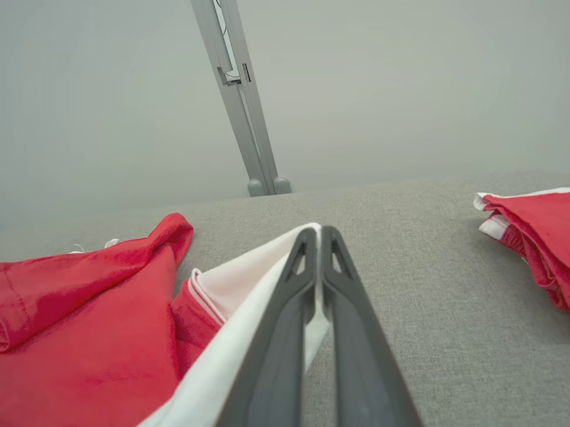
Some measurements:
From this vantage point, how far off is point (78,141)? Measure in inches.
30
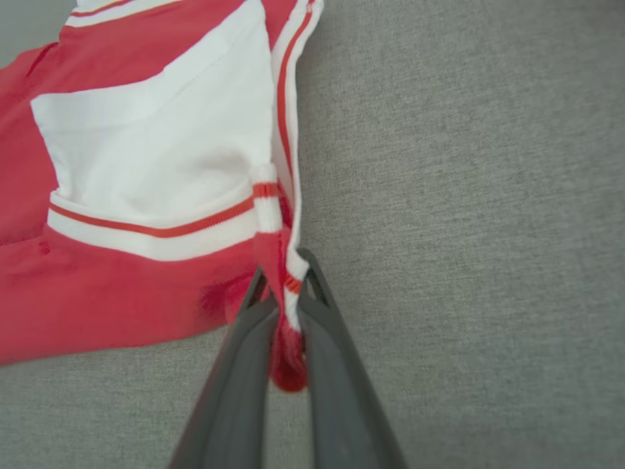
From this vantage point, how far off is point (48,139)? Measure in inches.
7
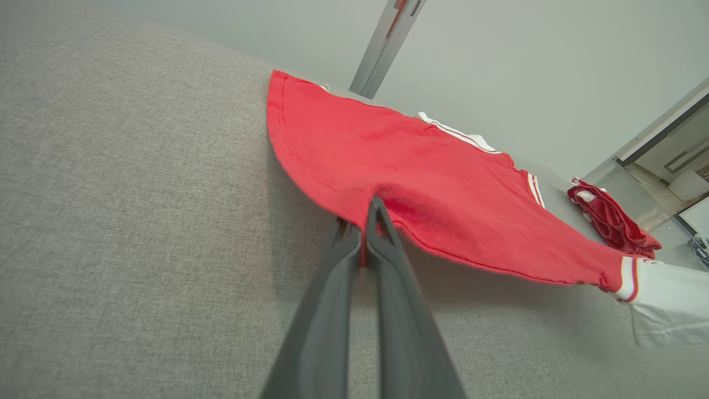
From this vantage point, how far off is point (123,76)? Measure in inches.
9
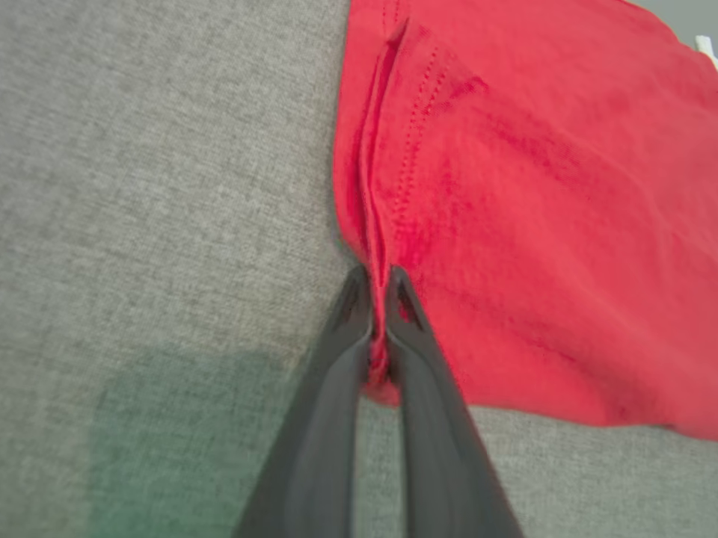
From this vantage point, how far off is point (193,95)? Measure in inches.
4
